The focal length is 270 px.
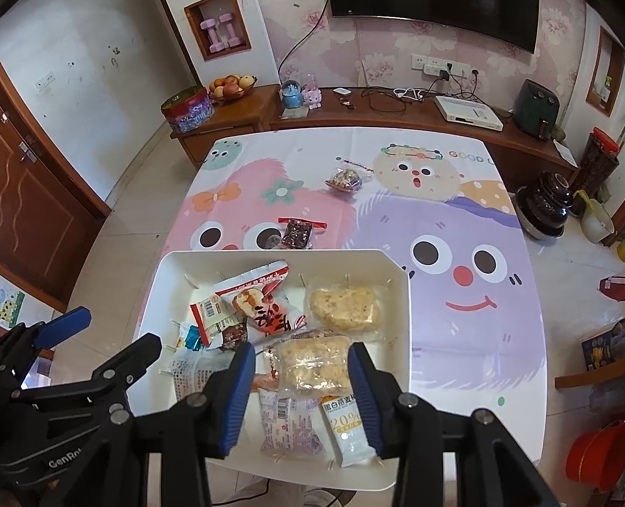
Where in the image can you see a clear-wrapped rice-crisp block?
(313, 367)

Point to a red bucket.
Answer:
[600,454]

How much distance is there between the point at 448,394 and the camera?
26.1 centimetres

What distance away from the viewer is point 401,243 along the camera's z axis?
382mm

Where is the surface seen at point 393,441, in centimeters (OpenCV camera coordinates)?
(2.5, 5.4, 6.1)

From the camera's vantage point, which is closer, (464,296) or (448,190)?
(464,296)

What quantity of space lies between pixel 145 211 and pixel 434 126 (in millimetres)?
1801

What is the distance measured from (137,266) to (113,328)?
1.277 ft

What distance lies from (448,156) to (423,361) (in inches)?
16.25

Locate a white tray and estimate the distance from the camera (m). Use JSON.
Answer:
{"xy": [156, 293], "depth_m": 0.306}

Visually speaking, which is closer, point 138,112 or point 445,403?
point 445,403

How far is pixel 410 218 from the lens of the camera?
405mm

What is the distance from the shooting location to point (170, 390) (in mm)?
302

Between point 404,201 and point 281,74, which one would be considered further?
point 281,74

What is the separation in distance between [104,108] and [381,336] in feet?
8.135

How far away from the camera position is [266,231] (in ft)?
1.411

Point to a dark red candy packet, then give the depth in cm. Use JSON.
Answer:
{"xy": [297, 232], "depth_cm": 39.4}

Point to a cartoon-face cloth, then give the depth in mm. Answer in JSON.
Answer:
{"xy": [452, 224], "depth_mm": 389}

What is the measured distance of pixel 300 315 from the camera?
1.071 ft

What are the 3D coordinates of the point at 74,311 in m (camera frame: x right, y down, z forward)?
(-0.187, 0.040, 0.142)

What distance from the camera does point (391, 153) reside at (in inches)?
19.46

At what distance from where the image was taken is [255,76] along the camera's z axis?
120.5 cm
